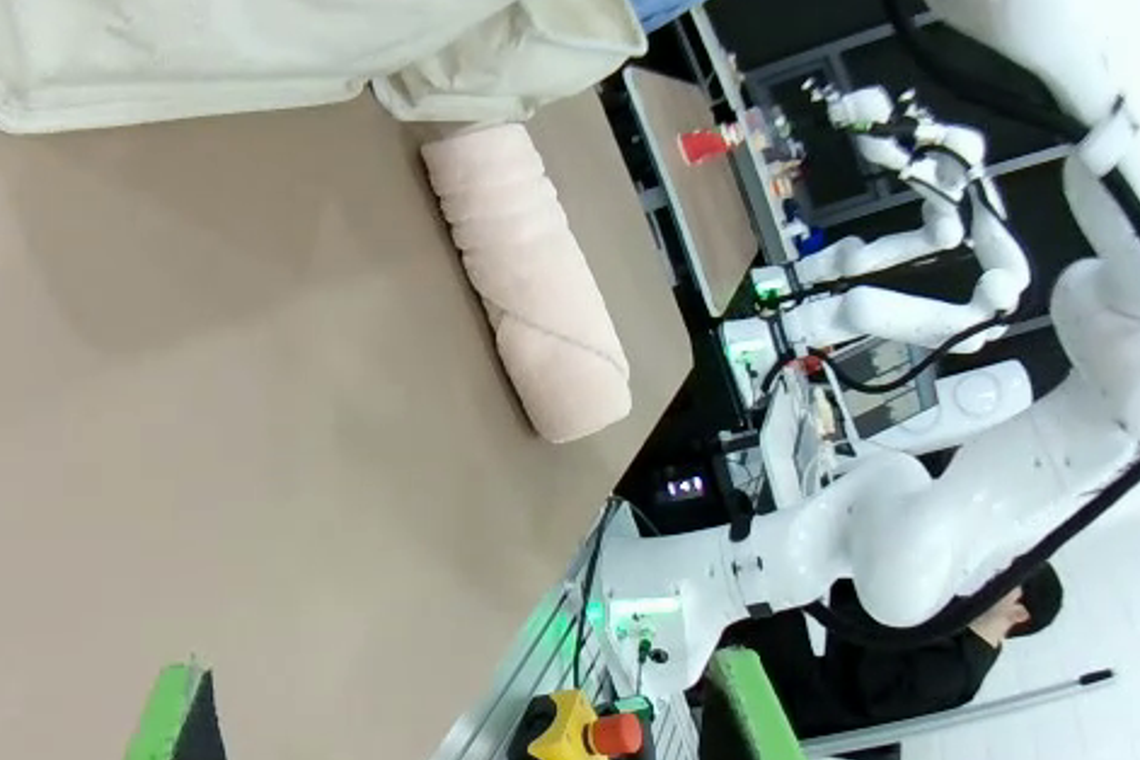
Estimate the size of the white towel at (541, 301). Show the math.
Physical span ≈ 20.6 cm
Opposite edges: (474, 135), (593, 431)
Span in pixels = √((593 - 474)² + (431 - 135)²) = 319 px
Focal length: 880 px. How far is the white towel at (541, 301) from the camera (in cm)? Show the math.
Depth = focal length × physical span / span in pixels = 880 × 20.6 / 319 = 56.8 cm
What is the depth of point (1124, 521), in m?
3.245
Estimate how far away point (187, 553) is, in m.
0.311
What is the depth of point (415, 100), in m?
0.542
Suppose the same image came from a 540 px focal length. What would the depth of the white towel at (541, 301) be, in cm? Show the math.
Depth = focal length × physical span / span in pixels = 540 × 20.6 / 319 = 34.9 cm
